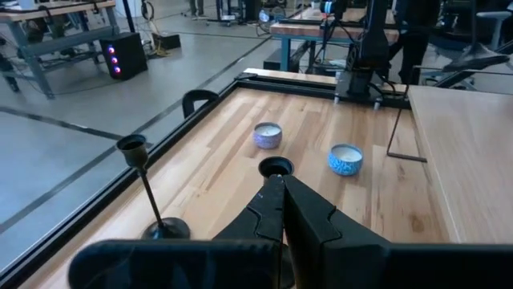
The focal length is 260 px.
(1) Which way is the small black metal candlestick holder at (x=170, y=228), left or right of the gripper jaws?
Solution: Easy: left.
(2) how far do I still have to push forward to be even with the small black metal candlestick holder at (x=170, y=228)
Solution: Around 21.9 centimetres to go.
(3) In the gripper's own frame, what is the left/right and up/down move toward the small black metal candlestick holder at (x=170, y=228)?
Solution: Move the gripper 14.0 centimetres left and 18.7 centimetres down.
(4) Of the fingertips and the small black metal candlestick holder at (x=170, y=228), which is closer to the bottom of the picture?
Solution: The small black metal candlestick holder at (x=170, y=228) is nearer the bottom of the picture than the fingertips.
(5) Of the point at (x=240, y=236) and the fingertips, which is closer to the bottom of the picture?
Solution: The point at (x=240, y=236) is closer to the bottom edge than the fingertips.
